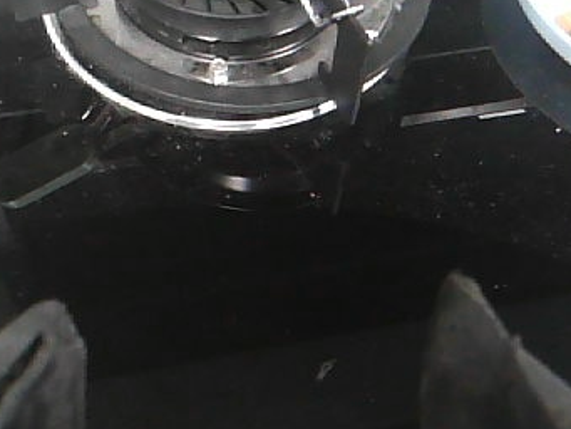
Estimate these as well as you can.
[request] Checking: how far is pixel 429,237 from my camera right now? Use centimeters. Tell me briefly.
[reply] The camera sees pixel 429,237 at a depth of 32.5 cm.
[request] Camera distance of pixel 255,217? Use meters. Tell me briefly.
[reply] The z-distance from the camera to pixel 255,217 is 0.325 m.
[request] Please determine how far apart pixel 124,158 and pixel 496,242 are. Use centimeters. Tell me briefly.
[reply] The distance separating pixel 124,158 and pixel 496,242 is roughly 15.3 cm.
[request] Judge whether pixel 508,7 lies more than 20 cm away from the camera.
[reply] yes
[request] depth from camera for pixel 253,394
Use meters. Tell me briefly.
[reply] From where the picture was taken, pixel 253,394 is about 0.289 m away.
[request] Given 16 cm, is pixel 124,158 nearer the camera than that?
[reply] no
